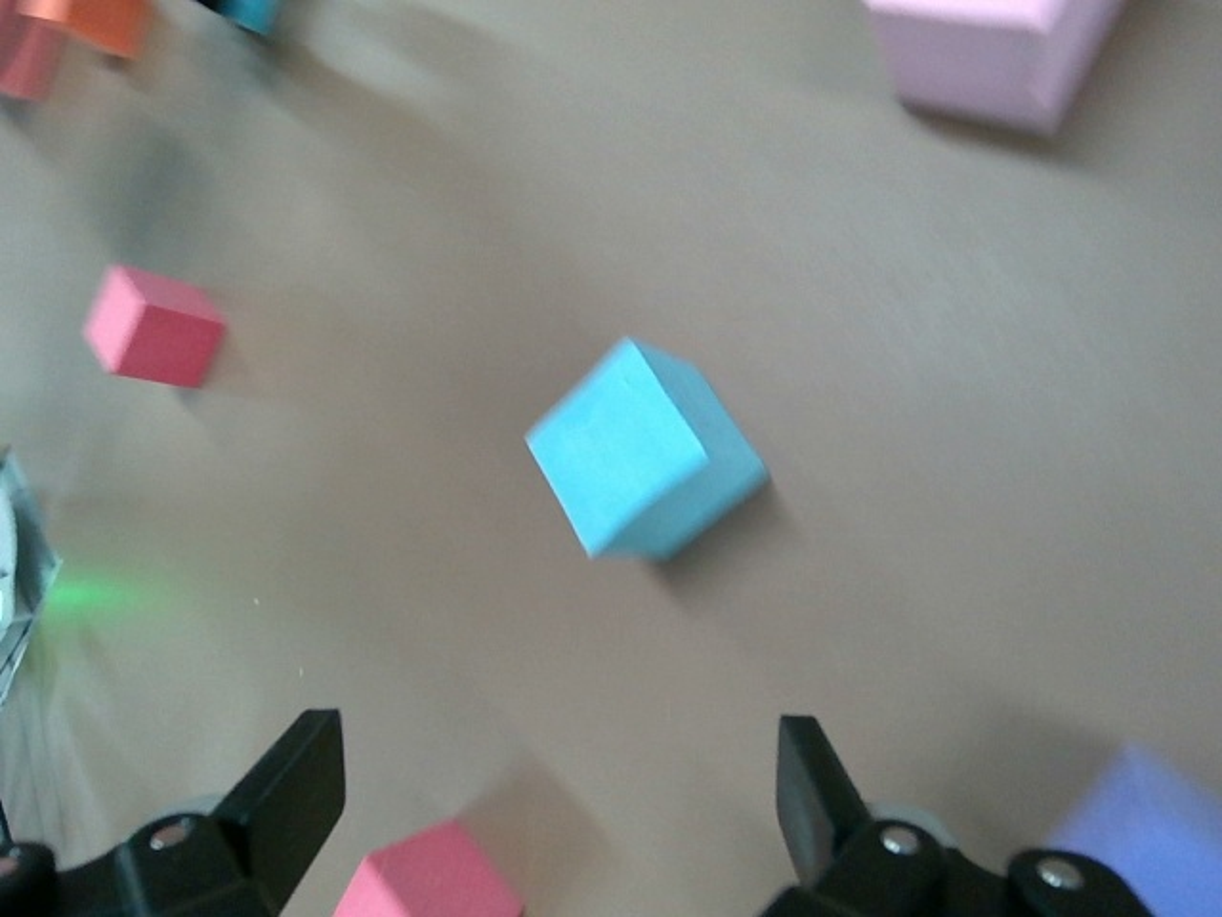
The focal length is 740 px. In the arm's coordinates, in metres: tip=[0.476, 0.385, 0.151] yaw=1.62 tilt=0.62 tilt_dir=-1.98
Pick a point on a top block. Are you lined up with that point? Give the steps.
Top block: at (1003, 62)
Spot straight below the gripper: (797, 656)
Gap right in the picture ≈ 0.093 m
Gap up in the picture ≈ 0.202 m
Picture right, in the arm's axes = (cos(yaw), sin(yaw)) = (cos(1.62), sin(1.62)) = (-0.049, 0.999)
Picture up, in the arm's axes = (-sin(yaw), cos(yaw)) = (-0.999, -0.049)
Move = gap right * picture right + gap up * picture up = 0.093 * (-0.049, 0.999) + 0.202 * (-0.999, -0.049) = (-0.206, 0.083) m
Target = tip + move = (0.476, 0.385) + (-0.206, 0.083) = (0.270, 0.468) m
Length of the move = sqrt((-0.206)^2 + 0.083^2) = 0.222 m
Lined up (within 0.02 m)? 0.222 >= 0.02, so no
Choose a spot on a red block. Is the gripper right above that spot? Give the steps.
Red block: at (434, 874)
Spot straight below the gripper: (797, 656)
Gap right in the picture ≈ -0.167 m
Gap up in the picture ≈ -0.104 m
Picture right, in the arm's axes = (cos(yaw), sin(yaw)) = (cos(1.62), sin(1.62)) = (-0.049, 0.999)
Picture up, in the arm's axes = (-sin(yaw), cos(yaw)) = (-0.999, -0.049)
Move = gap right * picture right + gap up * picture up = -0.167 * (-0.049, 0.999) + (-0.104) * (-0.999, -0.049) = (0.112, -0.162) m
Target = tip + move = (0.476, 0.385) + (0.112, -0.162) = (0.588, 0.223) m
Length of the move = sqrt(0.112^2 + (-0.162)^2) = 0.197 m
Lined up (within 0.02 m)? 0.197 >= 0.02, so no
